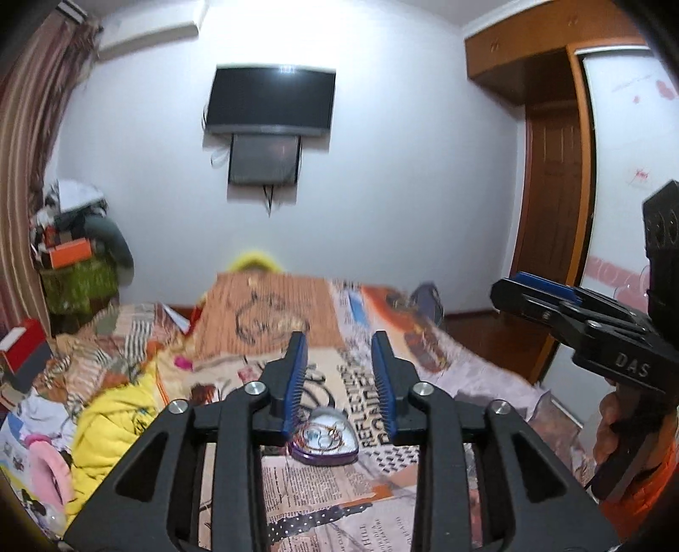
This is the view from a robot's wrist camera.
Q1. Identify the one closer to the camera: the spot at pixel (534, 147) or the spot at pixel (206, 304).
(A) the spot at pixel (206, 304)
(B) the spot at pixel (534, 147)
A1. (A) the spot at pixel (206, 304)

Q2. Would you say the spot at pixel (283, 196) sits under 100 centimetres away from the camera?
(A) No
(B) Yes
A2. (A) No

Q3. What's the distance between the spot at pixel (206, 304) and the spot at pixel (488, 350)?
(A) 85 centimetres
(B) 401 centimetres
(C) 185 centimetres
A3. (C) 185 centimetres

